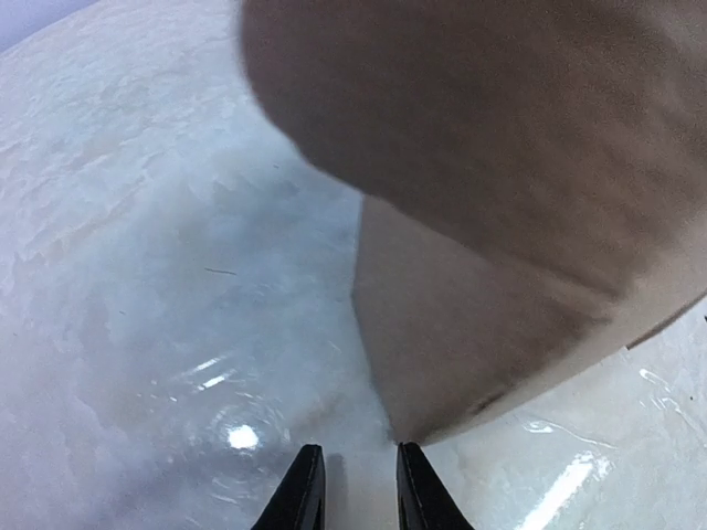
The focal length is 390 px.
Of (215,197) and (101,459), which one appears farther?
(215,197)

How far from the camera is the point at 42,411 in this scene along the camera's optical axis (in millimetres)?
110

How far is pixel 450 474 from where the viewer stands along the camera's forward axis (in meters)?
0.12

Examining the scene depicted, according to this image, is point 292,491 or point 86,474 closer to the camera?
point 292,491

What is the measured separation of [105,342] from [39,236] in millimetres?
75

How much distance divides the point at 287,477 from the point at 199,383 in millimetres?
64

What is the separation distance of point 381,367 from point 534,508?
0.256ft

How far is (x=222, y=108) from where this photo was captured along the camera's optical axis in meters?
0.19

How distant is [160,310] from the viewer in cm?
13.7

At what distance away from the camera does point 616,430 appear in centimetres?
12.5

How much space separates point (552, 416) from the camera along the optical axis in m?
0.13

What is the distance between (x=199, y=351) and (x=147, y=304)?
0.100 feet

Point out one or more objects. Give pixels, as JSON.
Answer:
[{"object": "paper box", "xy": [530, 221]}]

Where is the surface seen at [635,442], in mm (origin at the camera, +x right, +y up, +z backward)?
(118, -74, -122)

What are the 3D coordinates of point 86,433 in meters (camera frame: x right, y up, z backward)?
(-0.098, -0.061, -0.110)

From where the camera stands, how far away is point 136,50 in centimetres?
22.7

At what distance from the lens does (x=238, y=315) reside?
139 mm

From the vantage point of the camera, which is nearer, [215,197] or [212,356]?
[212,356]
